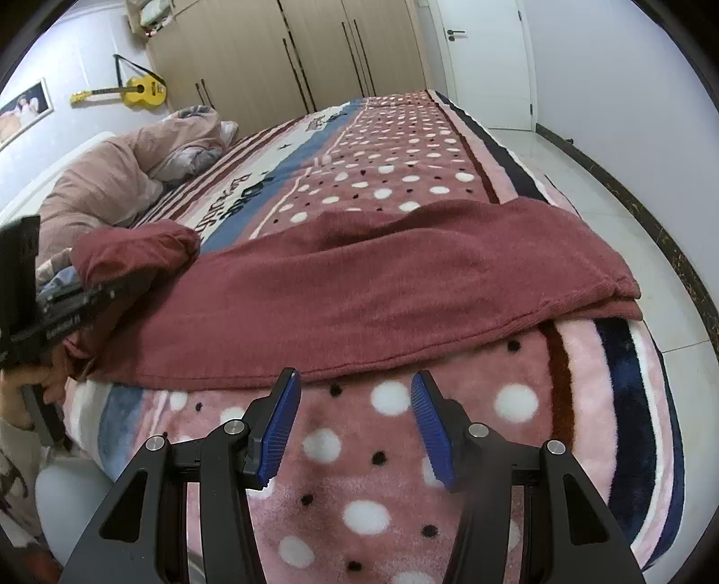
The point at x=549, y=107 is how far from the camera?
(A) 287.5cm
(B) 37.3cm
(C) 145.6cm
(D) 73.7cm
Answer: C
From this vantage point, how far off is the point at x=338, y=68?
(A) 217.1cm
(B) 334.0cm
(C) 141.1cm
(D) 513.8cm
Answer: C
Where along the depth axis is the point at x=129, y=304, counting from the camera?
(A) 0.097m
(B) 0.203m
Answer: B
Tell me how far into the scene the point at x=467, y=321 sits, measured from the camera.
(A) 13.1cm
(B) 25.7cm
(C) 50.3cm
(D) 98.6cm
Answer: A
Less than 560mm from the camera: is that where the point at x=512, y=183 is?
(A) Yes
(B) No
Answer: A
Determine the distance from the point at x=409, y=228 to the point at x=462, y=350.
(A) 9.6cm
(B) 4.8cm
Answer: A
